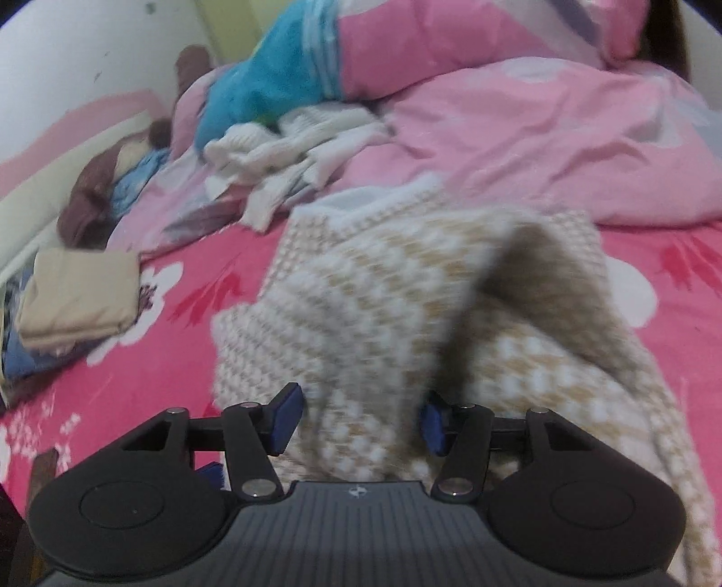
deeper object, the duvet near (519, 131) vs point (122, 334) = point (122, 334)
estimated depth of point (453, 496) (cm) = 6
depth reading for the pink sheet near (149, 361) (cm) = 35
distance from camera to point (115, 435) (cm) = 27
